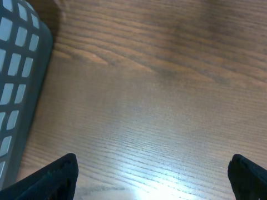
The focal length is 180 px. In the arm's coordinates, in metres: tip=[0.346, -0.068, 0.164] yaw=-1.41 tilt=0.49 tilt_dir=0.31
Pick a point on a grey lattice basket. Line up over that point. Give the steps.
Grey lattice basket: at (0, 83)
Going straight down, the gripper lands at: (160, 126)
Offset right in the image: about -0.178 m
Offset up in the image: about 0.055 m
Image right, in the arm's axes = (cos(yaw), sin(yaw)) = (cos(-1.41), sin(-1.41)) = (0.160, -0.987)
Image up, in the arm's axes = (-sin(yaw), cos(yaw)) = (0.987, 0.160)
Move = offset right * image right + offset up * image up = -0.178 * (0.160, -0.987) + 0.055 * (0.987, 0.160) = (0.026, 0.184) m
Target = tip + move = (0.346, -0.068) + (0.026, 0.184) = (0.372, 0.116) m
Distance to move = sqrt(0.026^2 + 0.184^2) = 0.186 m
Lined up already (within 0.02 m)? 0.186 >= 0.02, so no
